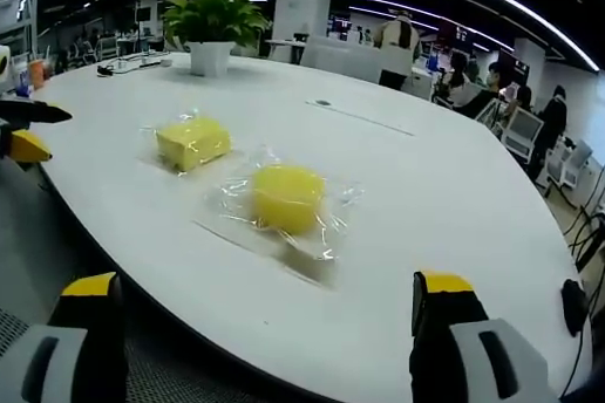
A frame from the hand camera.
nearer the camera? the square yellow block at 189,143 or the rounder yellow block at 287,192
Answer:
the rounder yellow block
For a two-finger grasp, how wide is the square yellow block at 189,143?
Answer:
97 millimeters
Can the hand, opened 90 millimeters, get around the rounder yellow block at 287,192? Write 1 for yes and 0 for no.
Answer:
1
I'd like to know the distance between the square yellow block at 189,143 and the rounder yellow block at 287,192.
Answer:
151 millimeters
